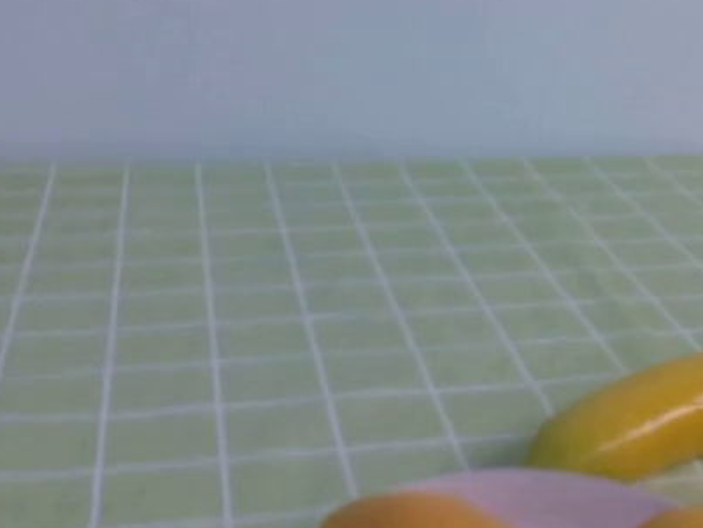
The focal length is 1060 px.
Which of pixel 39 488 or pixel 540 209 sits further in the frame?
pixel 540 209

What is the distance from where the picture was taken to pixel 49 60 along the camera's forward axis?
28.53 inches

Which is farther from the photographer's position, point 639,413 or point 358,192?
point 358,192

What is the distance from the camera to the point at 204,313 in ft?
1.843

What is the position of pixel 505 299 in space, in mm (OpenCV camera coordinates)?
(86, 20, 585)

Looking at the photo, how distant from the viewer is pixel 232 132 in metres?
0.769

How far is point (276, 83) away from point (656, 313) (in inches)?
12.89

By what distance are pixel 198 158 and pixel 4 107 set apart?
0.440ft

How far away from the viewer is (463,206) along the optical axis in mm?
715

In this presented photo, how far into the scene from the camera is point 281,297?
581 mm

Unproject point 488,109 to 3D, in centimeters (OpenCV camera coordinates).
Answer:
(10.4, -11.7, 79.5)

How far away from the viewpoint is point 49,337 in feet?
1.756

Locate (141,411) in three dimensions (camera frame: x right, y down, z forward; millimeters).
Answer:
(-92, 65, 477)

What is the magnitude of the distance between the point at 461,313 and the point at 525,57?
0.288m

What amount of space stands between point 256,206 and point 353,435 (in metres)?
0.276

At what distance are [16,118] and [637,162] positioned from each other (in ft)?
1.498

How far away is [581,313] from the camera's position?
571 mm

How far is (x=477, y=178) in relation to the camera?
2.519 ft

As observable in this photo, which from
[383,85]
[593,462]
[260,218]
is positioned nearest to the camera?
[593,462]

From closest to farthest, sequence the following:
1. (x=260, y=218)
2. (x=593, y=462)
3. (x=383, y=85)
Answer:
1. (x=593, y=462)
2. (x=260, y=218)
3. (x=383, y=85)

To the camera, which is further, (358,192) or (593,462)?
(358,192)

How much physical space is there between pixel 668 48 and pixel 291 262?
1.201ft

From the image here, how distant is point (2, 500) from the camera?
1.374 feet
